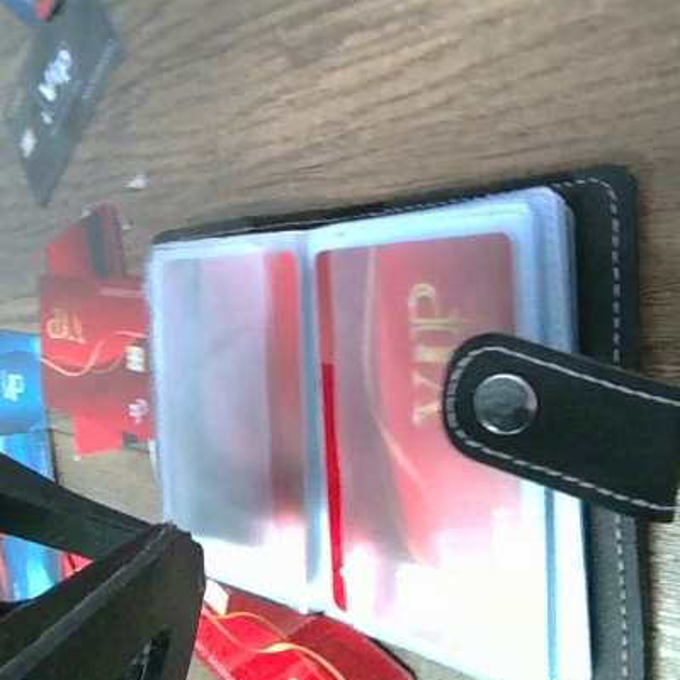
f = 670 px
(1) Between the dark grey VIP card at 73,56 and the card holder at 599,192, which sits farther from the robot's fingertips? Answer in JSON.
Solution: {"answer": "dark grey VIP card"}
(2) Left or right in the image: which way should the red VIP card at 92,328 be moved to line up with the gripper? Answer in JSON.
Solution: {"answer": "right"}
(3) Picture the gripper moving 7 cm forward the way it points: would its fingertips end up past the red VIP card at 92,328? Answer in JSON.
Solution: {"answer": false}
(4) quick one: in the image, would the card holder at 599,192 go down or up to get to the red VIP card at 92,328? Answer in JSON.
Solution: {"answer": "down"}
